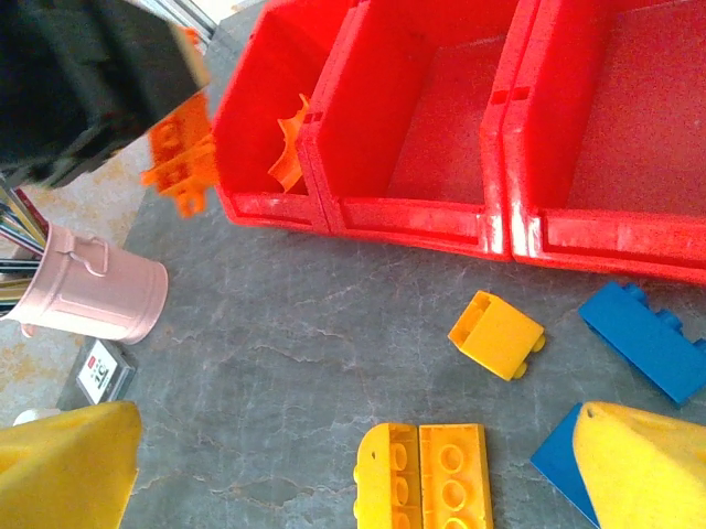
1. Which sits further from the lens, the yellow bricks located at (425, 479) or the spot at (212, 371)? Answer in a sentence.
Seen from the camera, of the spot at (212, 371) and the yellow bricks located at (425, 479) the further one is the spot at (212, 371).
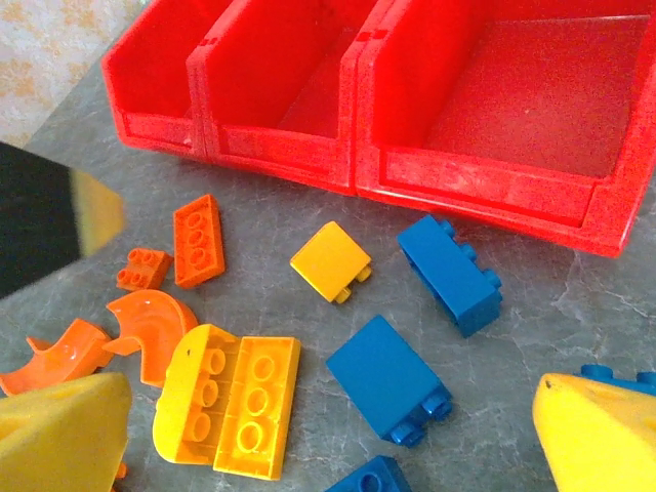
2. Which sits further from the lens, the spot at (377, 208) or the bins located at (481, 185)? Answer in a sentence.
Seen from the camera, of the bins located at (481, 185) and the spot at (377, 208) the further one is the spot at (377, 208).
